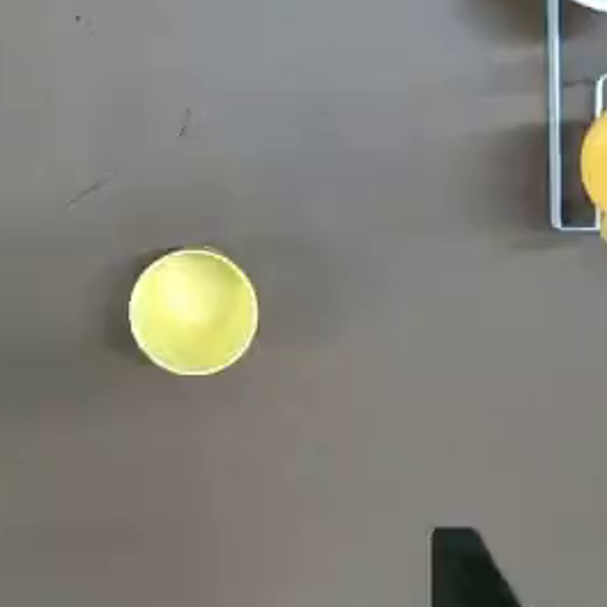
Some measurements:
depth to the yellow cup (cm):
59.3
